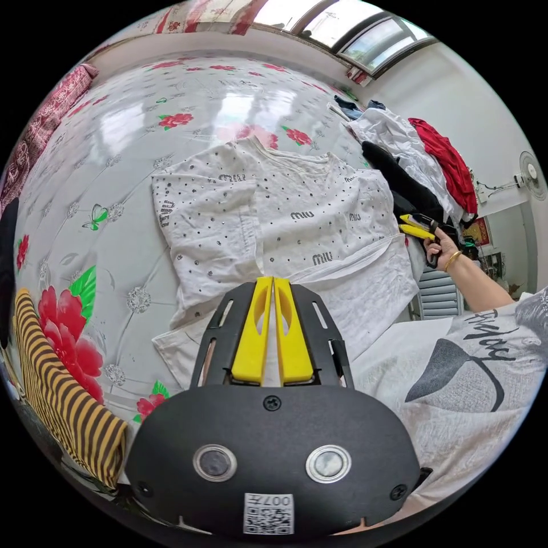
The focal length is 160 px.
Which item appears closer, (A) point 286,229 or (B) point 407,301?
(A) point 286,229

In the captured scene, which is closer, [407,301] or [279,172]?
[279,172]

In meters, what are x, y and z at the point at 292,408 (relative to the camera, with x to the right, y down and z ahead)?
(0.006, 0.045, 0.044)

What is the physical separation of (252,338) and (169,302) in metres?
0.141

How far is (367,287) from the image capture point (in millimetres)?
282

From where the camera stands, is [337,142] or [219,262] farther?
[337,142]

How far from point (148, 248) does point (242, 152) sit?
0.701 feet

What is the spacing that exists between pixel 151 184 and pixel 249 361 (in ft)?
0.864

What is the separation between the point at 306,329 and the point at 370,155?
26.35 inches

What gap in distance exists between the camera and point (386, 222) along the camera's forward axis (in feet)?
1.110

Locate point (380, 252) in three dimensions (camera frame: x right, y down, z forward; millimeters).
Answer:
(236, -58, 312)

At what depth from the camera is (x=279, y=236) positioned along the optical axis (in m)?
0.221

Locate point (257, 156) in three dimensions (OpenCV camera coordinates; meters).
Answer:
(-0.032, -0.221, 0.243)

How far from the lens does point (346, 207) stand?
0.943 ft

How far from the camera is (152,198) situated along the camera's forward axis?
168 mm

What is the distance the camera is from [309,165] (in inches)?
11.24

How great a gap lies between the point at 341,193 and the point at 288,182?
13.3 cm

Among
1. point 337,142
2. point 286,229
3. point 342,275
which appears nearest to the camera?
point 286,229

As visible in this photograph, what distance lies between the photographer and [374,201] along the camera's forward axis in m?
0.322

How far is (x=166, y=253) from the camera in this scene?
16.9 cm

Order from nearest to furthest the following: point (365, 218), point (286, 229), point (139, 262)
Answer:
point (139, 262)
point (286, 229)
point (365, 218)

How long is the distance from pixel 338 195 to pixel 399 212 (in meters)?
0.255

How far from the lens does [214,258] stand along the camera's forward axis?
17.8 centimetres
